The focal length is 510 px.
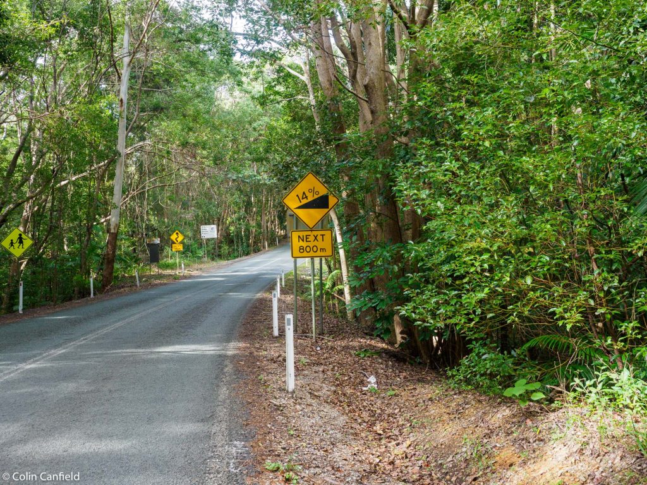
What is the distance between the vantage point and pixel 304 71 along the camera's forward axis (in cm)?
1786

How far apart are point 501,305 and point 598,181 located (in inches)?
94.3

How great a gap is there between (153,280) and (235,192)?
19.1 metres

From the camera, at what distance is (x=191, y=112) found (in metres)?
29.1

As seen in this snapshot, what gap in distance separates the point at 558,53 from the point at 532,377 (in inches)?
154

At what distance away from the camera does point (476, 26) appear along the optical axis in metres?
6.85

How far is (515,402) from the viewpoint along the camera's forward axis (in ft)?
20.6

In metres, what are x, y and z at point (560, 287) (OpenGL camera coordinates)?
(2.49, -0.47, -5.40)

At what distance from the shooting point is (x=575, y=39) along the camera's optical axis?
542 centimetres

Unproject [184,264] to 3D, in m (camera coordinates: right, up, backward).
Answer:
(-11.37, -1.79, -42.03)

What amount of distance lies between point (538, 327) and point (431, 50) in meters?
4.47

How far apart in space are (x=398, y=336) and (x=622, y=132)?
8128 millimetres

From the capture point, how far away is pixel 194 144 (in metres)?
29.2

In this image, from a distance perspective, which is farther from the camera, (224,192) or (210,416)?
(224,192)

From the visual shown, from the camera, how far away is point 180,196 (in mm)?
42344

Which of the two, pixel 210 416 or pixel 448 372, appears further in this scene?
pixel 448 372

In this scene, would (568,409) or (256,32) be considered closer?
(568,409)

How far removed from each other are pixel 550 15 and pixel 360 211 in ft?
33.7

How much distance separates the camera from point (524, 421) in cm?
563

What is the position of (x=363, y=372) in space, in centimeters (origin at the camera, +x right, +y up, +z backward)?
(74, -239, -940)

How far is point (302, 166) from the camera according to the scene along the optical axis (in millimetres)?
14531

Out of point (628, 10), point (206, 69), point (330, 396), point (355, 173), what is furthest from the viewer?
point (206, 69)

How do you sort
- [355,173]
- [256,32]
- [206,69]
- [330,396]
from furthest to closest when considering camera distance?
[206,69]
[256,32]
[355,173]
[330,396]
